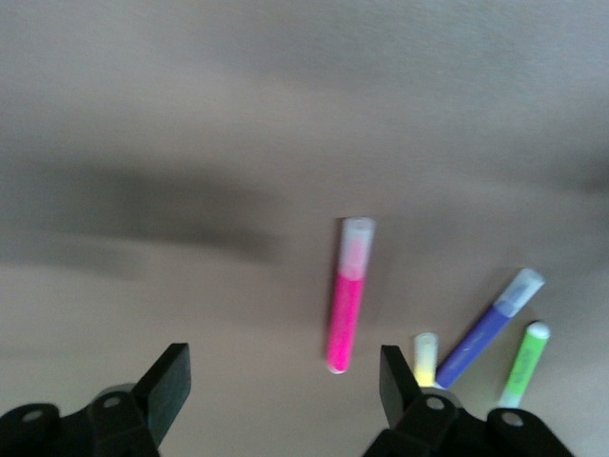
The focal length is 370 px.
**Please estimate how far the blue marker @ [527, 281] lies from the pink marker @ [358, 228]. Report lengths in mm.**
136 mm

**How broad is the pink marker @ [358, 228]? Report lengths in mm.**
17 mm

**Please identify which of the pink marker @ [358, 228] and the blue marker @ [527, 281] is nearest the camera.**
the pink marker

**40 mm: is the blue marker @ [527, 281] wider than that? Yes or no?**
no

